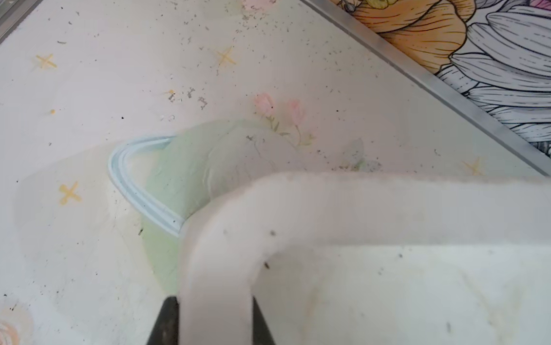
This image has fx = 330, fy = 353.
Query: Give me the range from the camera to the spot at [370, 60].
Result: About 41.6 centimeters from the camera.
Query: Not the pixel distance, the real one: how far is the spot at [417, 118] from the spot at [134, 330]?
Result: My estimate is 37.4 centimeters.
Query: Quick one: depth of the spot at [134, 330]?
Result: Roughly 30.0 centimeters.
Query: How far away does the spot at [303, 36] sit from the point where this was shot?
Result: The depth is 39.6 centimeters.
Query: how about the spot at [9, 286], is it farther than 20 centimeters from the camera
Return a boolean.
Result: True
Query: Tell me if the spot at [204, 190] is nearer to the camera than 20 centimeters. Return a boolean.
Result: False
